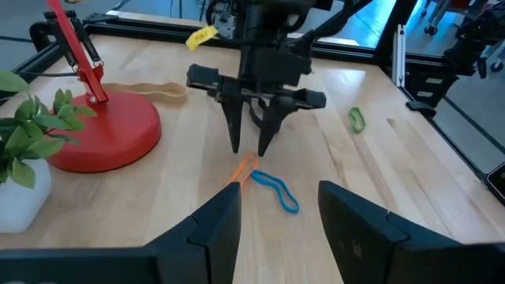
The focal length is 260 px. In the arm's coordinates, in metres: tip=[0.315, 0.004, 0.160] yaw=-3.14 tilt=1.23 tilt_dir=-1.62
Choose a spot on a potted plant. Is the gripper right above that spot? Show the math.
Potted plant: at (28, 143)
Where the gripper would land: below the picture
Offset right in the picture: about -0.175 m
Offset up in the picture: about 0.076 m
Picture right, in the arm's axes = (cos(yaw), sin(yaw)) = (cos(-3.14), sin(-3.14)) = (-1.000, -0.002)
Picture up, in the arm's axes = (-sin(yaw), cos(yaw)) = (0.002, -1.000)
Move = offset right * picture right + offset up * picture up = -0.175 * (-1.000, -0.002) + 0.076 * (0.002, -1.000) = (0.175, -0.076) m
Goal = tip + move = (0.315, 0.004) + (0.175, -0.076) = (0.490, -0.072) m
Length of the move = sqrt(0.175^2 + (-0.076)^2) = 0.191 m
Lined up (within 0.02 m)? 0.191 >= 0.02, so no
